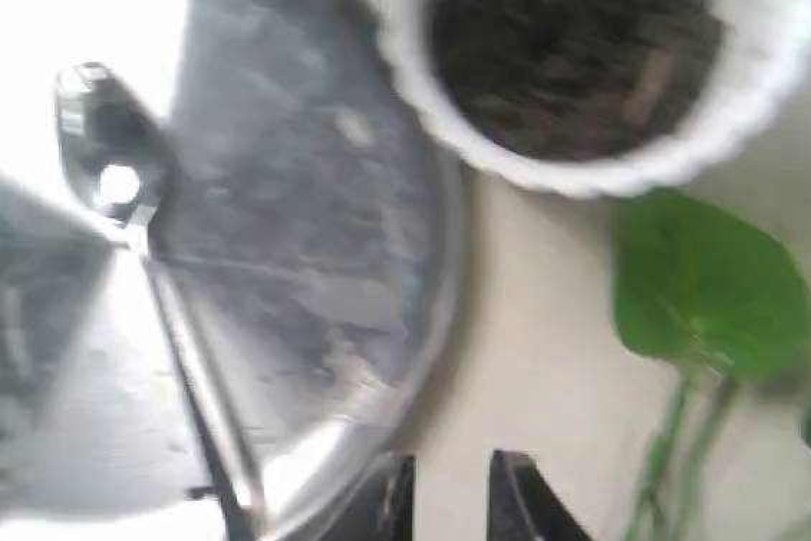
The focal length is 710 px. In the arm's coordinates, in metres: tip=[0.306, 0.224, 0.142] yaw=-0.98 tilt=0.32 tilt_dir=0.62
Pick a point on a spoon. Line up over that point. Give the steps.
Spoon: at (151, 274)
Spot straight below the gripper: (453, 376)
Offset right in the image ≈ -0.119 m
Offset up in the image ≈ 0.039 m
Image right, in the arm's axes = (cos(yaw), sin(yaw)) = (cos(-0.98), sin(-0.98)) = (0.557, -0.830)
Image up, in the arm's axes = (-sin(yaw), cos(yaw)) = (0.830, 0.557)
Move = offset right · image right + offset up · image up = -0.119 · (0.557, -0.830) + 0.039 · (0.830, 0.557) = (-0.034, 0.120) m
New position = tip + move = (0.306, 0.224) + (-0.034, 0.120) = (0.272, 0.344) m
Distance to move = √((-0.034)² + 0.120²) = 0.125 m
Lined up before moving (within 0.02 m)? 0.125 ≥ 0.02, so no
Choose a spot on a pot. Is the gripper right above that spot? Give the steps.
Pot: at (761, 86)
Spot straight below the gripper: (453, 376)
Offset right in the image ≈ 0.087 m
Offset up in the image ≈ 0.095 m
Image right, in the arm's axes = (cos(yaw), sin(yaw)) = (cos(-0.98), sin(-0.98)) = (0.557, -0.830)
Image up, in the arm's axes = (-sin(yaw), cos(yaw)) = (0.830, 0.557)
Move = offset right · image right + offset up · image up = 0.087 · (0.557, -0.830) + 0.095 · (0.830, 0.557) = (0.127, -0.019) m
New position = tip + move = (0.306, 0.224) + (0.127, -0.019) = (0.433, 0.205) m
Distance to move = √(0.127² + (-0.019)²) = 0.128 m
Lined up (within 0.02 m)? 0.128 ≥ 0.02, so no
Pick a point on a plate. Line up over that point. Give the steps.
Plate: at (317, 215)
Spot straight below the gripper: (453, 376)
Offset right in the image ≈ -0.055 m
Offset up in the image ≈ 0.063 m
Image right, in the arm's axes = (cos(yaw), sin(yaw)) = (cos(-0.98), sin(-0.98)) = (0.557, -0.830)
Image up, in the arm's axes = (-sin(yaw), cos(yaw)) = (0.830, 0.557)
Move = offset right · image right + offset up · image up = -0.055 · (0.557, -0.830) + 0.063 · (0.830, 0.557) = (0.022, 0.081) m
New position = tip + move = (0.306, 0.224) + (0.022, 0.081) = (0.328, 0.305) m
Distance to move = √(0.022² + 0.081²) = 0.084 m
Lined up before moving (within 0.02 m)? 0.084 ≥ 0.02, so no
